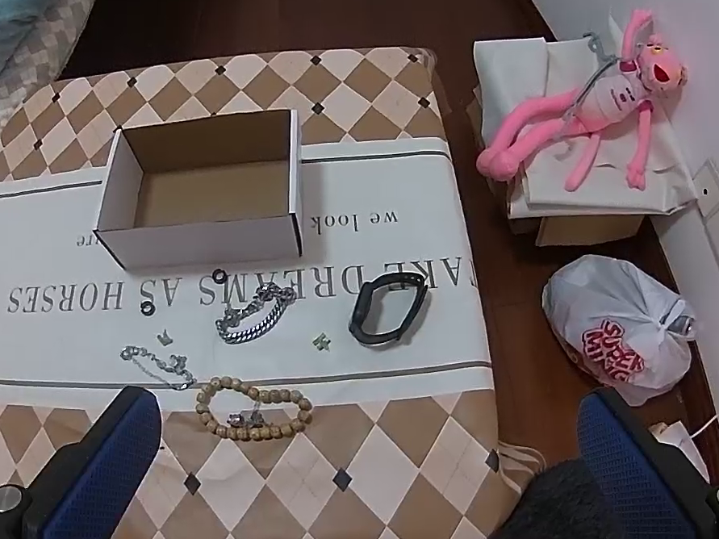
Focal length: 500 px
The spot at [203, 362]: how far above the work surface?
Its height is 0.000 m.
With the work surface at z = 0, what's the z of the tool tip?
I'd estimate 0.268 m.
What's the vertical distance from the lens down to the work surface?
The camera is at 0.399 m.
